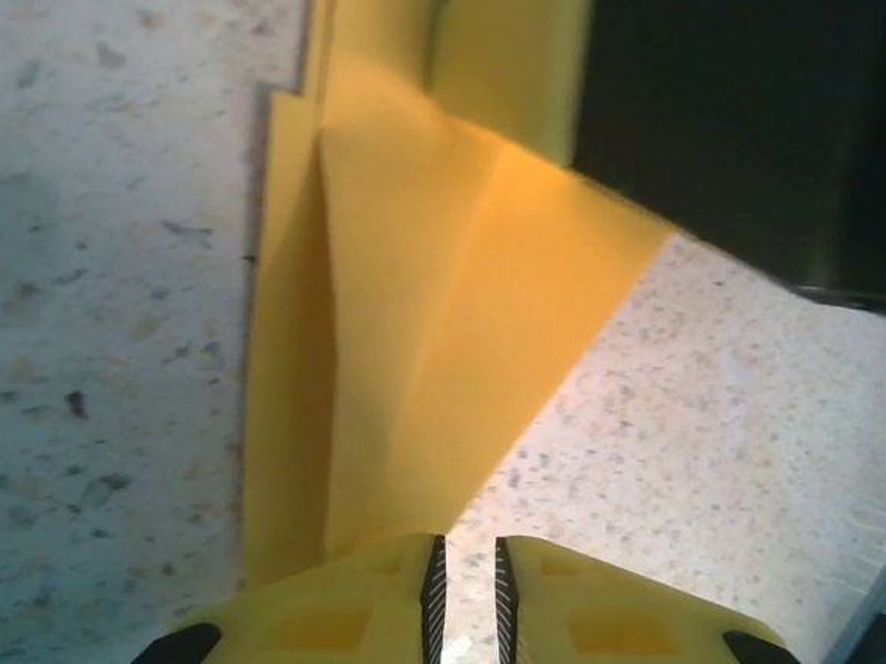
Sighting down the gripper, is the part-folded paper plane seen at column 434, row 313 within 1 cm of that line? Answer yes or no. no
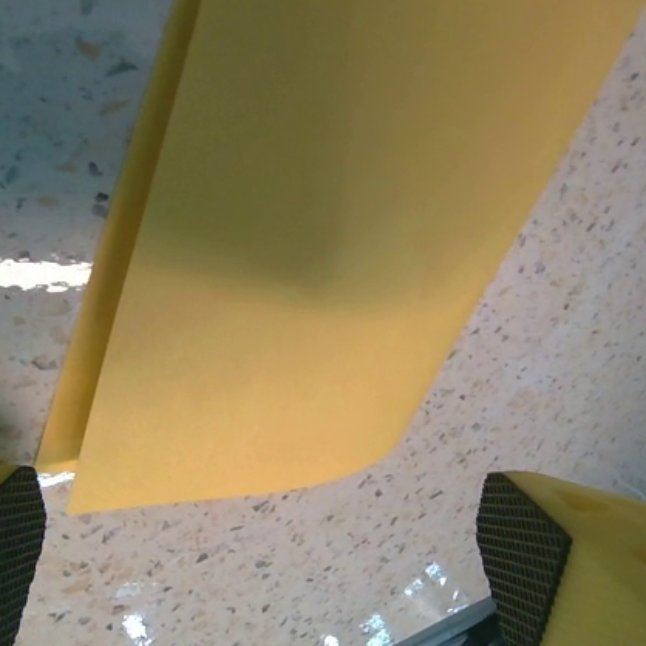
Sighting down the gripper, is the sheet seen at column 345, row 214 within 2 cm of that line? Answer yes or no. no
